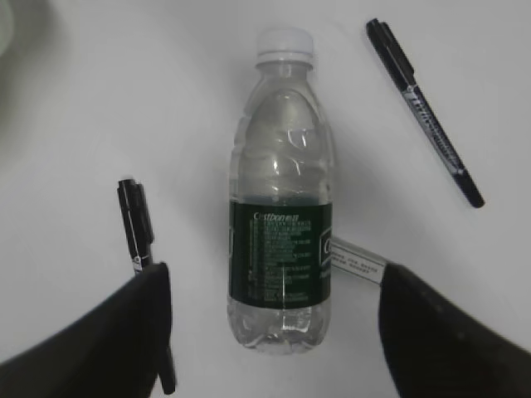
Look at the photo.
Question: Seen from the wrist camera, is moving the bottle near (280, 162) toward the pen near (397, 64) a move to the right or to the left?
Answer: right

Question: Given a 14 cm finger opening, is the bottle near (280, 162) too wide? Write 1 for yes and 0 for no.
Answer: 0

Question: Should the bottle near (280, 162) go down or up in the frame in order to reach the pen near (397, 64)?
Answer: up

